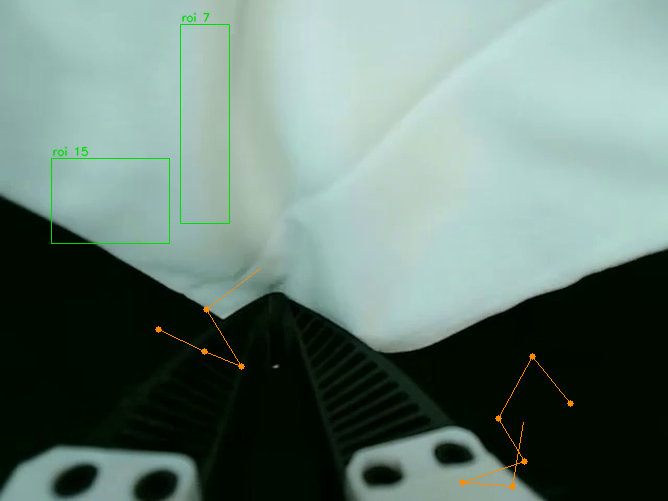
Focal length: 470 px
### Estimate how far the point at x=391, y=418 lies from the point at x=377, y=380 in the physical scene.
1.1 cm.

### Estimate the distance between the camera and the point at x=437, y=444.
9.0 cm.

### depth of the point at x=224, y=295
16.6 cm.

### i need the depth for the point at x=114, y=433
9.2 cm.

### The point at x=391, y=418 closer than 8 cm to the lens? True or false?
False.

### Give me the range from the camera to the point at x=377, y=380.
11.0 cm.

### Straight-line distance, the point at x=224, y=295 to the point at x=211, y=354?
5.2 cm.

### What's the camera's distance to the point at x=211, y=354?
11.5 cm.

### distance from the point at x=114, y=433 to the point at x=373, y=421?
5.1 cm.

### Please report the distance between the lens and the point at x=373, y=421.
9.9 cm.

